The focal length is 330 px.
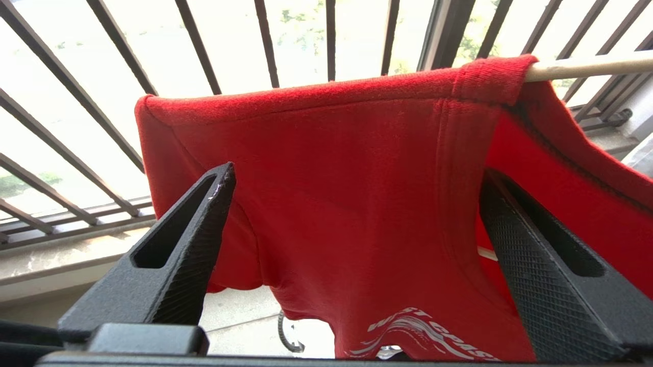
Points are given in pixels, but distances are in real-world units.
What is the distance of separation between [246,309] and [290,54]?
3.062ft

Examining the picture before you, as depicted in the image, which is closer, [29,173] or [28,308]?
[29,173]

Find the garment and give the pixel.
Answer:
(357, 203)

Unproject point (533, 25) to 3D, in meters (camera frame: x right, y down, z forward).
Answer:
(0.507, -0.403, 0.804)

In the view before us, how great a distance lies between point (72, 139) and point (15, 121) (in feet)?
0.356

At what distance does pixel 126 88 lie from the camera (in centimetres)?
73.3

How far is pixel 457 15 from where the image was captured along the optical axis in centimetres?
72.4

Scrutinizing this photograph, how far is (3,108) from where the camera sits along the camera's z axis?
0.714 meters

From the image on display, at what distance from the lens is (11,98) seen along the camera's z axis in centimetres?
70.6

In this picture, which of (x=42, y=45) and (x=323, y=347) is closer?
(x=42, y=45)

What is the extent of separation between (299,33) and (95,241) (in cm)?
96.4

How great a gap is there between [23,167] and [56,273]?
419 mm

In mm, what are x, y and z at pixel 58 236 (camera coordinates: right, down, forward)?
(-868, 152, 1059)

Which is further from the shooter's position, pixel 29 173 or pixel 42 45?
pixel 29 173

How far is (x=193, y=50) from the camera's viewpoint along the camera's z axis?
27.18 inches

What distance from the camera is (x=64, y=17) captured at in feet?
1.938

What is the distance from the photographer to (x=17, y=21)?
1.891ft

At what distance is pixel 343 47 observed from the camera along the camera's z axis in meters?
0.757
